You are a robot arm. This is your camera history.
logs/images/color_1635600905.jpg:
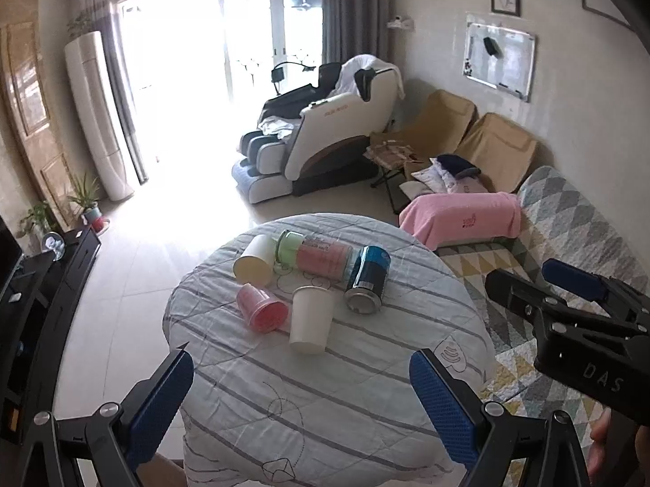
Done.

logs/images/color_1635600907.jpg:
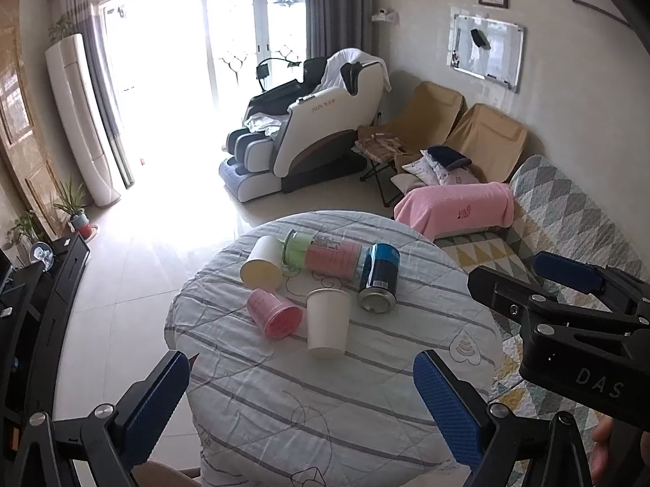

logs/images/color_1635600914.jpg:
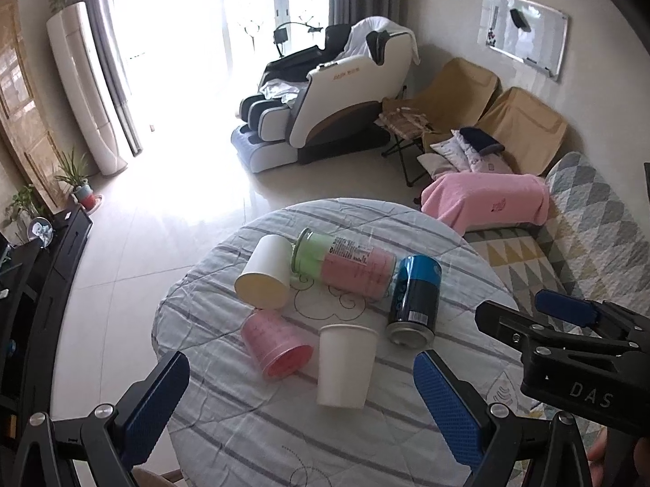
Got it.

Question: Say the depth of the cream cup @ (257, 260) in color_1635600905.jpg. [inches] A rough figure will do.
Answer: approximately 18 in

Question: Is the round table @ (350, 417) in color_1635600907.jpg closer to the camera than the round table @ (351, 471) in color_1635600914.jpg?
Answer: nope

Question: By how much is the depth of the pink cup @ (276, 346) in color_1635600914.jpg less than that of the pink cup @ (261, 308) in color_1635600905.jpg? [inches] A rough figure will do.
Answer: 5 in

